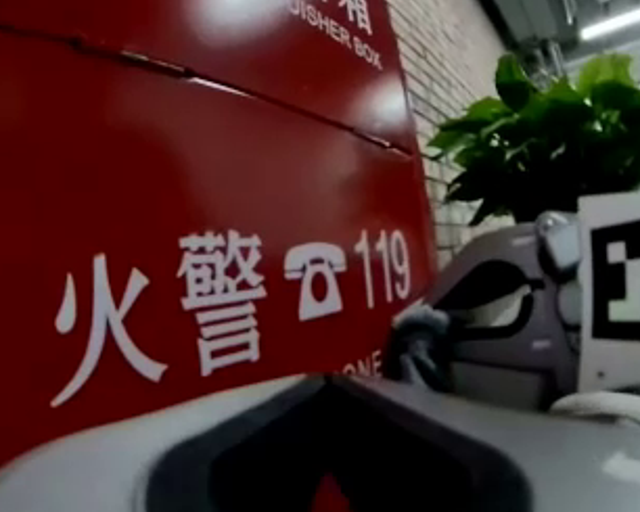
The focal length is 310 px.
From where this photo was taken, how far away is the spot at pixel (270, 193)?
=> 15.4 centimetres
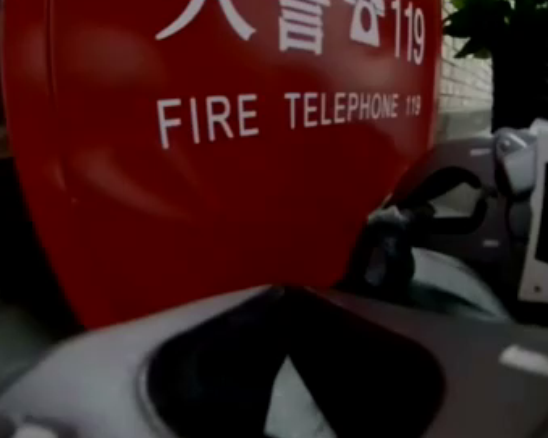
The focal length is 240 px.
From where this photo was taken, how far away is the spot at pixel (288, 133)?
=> 11.9 centimetres
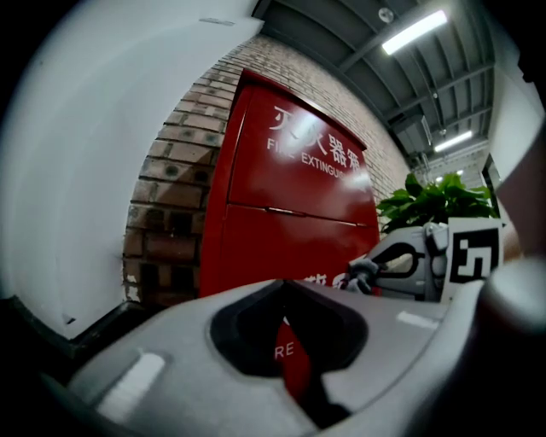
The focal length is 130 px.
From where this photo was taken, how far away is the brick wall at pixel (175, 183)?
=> 25.7 centimetres
